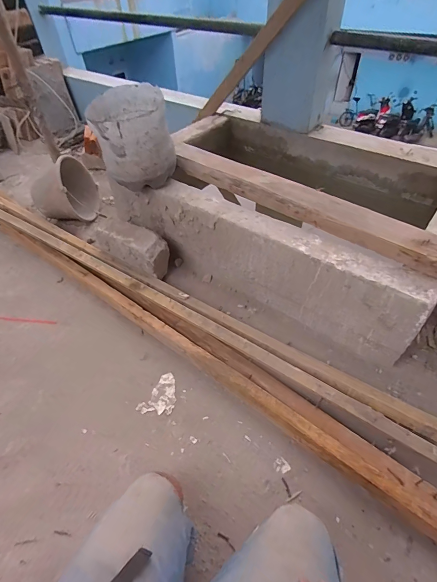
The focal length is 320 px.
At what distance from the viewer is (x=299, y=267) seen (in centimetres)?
92.4

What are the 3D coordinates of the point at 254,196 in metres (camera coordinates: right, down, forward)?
(0.117, -0.311, 1.050)

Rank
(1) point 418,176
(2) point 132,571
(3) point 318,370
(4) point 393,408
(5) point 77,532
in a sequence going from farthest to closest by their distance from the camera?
1. (1) point 418,176
2. (3) point 318,370
3. (4) point 393,408
4. (5) point 77,532
5. (2) point 132,571

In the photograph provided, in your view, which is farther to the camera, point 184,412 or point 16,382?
point 16,382

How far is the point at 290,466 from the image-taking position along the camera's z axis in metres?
0.801

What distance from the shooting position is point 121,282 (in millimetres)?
1111

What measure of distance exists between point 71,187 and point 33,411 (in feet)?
3.136

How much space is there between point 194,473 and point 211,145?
1.410 meters

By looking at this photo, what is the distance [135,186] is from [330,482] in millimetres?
1050

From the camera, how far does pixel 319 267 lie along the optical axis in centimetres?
87.7

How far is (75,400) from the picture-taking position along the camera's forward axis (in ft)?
3.130

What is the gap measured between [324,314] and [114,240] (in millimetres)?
784

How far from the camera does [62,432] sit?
2.930 feet

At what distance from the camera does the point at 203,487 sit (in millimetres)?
774

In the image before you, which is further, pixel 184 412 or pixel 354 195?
pixel 354 195

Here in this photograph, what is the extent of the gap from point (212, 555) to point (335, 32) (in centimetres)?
166.2

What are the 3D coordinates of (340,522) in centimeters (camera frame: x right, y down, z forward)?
(27.4, 52.3, 72.1)

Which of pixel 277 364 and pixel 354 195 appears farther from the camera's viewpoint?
pixel 354 195

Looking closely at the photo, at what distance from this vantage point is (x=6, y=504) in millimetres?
770

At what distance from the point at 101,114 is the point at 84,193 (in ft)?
1.620

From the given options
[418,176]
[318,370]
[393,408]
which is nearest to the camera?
[393,408]

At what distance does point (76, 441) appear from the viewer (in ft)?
2.839

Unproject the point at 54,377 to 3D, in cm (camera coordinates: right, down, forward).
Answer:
(-51.9, 27.5, 101.5)
